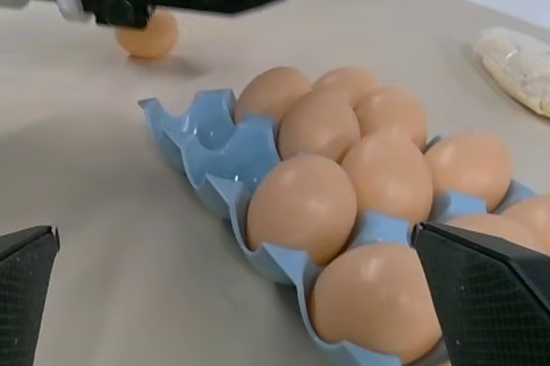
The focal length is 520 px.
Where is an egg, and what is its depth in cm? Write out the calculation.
Location: (303, 201)
Opposite edges: (252, 195), (355, 218)
Span in the image = sqrt((355 - 252)^2 + (218 - 195)^2) = 106 px
Physical span ≈ 4.0 cm
Depth = focal length * physical span / span in the image = 520 * 4.0 / 106 = 19.6 cm
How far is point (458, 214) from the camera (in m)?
0.21
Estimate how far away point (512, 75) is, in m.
0.45
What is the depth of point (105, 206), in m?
0.25
